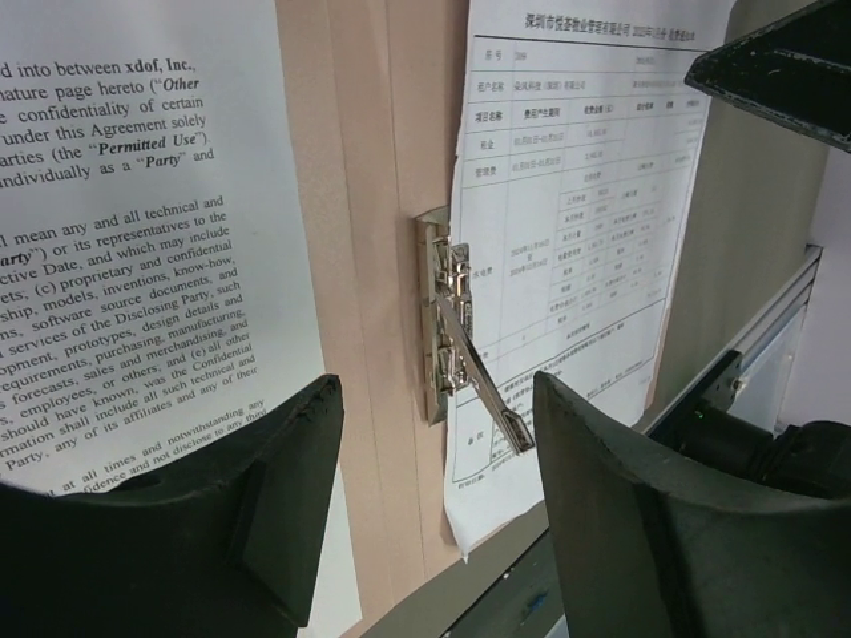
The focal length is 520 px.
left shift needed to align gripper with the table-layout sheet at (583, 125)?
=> no
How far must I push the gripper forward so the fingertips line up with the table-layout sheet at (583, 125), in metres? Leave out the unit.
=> 0.139
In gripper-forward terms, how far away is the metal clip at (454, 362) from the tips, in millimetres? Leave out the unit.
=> 51
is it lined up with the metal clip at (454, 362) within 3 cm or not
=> no
